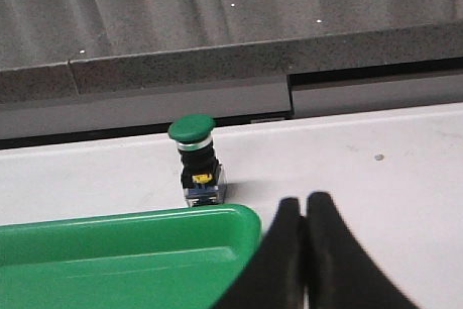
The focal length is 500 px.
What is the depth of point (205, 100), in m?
0.555
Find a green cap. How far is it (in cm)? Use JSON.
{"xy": [190, 128], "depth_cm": 40.4}
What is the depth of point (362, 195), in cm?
42.5
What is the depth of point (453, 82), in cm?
54.9
